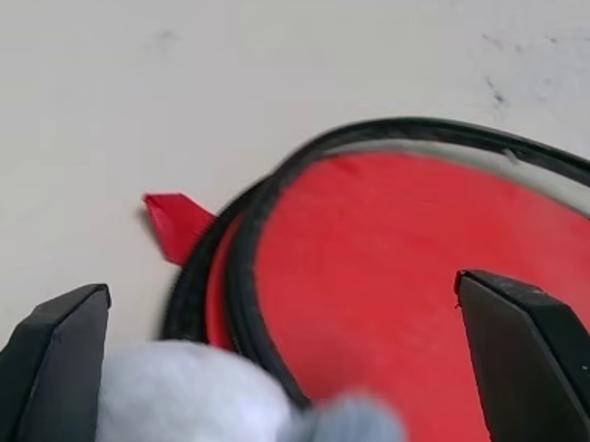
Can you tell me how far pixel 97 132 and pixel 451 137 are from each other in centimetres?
15.4

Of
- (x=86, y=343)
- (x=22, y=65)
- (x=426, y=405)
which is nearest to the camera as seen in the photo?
(x=86, y=343)

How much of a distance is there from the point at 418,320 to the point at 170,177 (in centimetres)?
11.0

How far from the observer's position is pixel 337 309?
20.5 cm

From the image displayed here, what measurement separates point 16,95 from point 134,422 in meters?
0.178

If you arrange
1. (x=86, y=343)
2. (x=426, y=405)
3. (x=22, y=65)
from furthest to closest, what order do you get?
(x=22, y=65) > (x=426, y=405) > (x=86, y=343)

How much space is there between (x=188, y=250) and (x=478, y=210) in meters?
0.118

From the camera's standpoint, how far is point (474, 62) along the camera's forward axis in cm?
35.8

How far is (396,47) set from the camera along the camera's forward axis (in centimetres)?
34.9

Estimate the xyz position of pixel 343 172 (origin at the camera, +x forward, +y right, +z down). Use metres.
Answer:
(0.247, 0.019, -0.019)

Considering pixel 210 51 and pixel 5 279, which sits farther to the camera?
pixel 210 51

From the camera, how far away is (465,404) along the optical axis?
0.195 m

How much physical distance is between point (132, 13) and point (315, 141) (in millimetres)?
125

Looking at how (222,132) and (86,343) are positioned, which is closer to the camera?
(86,343)

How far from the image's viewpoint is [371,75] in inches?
12.82

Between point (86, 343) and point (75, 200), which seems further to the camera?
point (75, 200)

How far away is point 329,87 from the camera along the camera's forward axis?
310mm

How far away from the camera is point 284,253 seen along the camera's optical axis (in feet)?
0.708

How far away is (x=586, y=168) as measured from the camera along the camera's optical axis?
30.0cm

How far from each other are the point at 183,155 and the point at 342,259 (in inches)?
3.22

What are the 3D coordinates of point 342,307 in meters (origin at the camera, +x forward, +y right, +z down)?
(0.206, 0.016, 0.029)

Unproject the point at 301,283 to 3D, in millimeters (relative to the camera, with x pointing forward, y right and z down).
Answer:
(209, 2, 21)

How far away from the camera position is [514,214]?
0.850 ft
